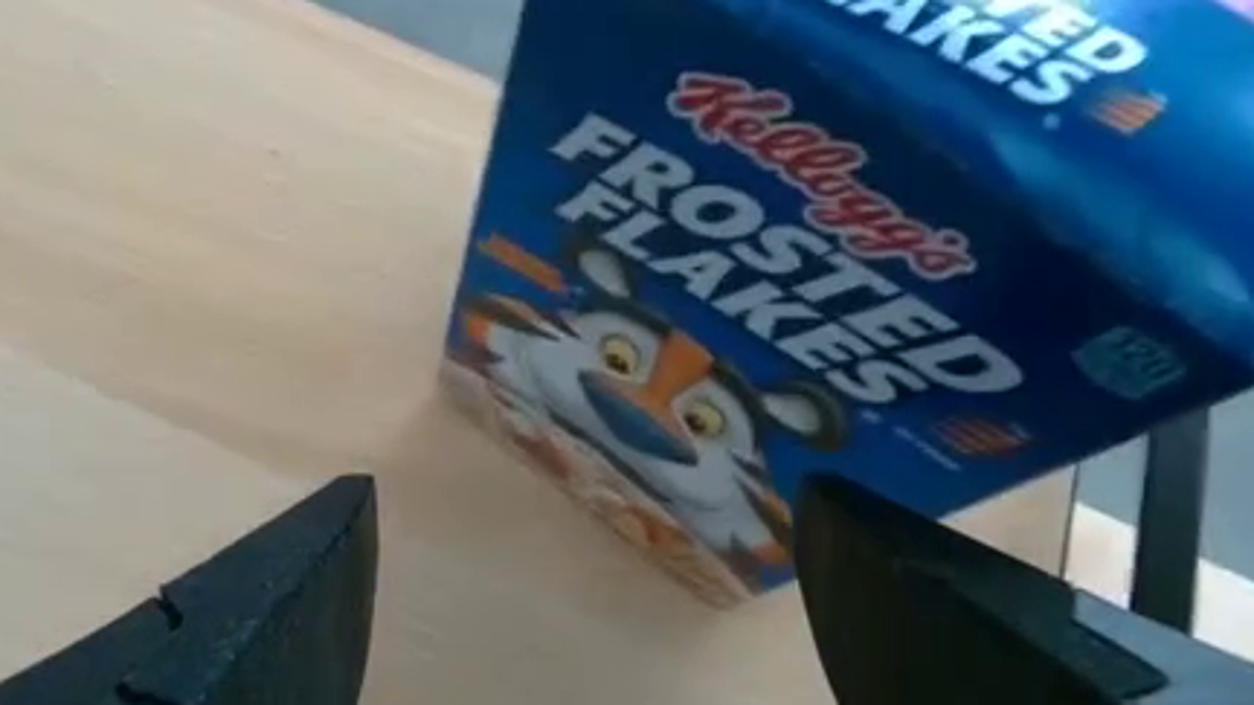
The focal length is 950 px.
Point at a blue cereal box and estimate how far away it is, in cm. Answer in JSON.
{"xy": [918, 146], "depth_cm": 7.9}
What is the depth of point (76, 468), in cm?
17.6
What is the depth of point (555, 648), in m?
0.175
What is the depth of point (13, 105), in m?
0.204
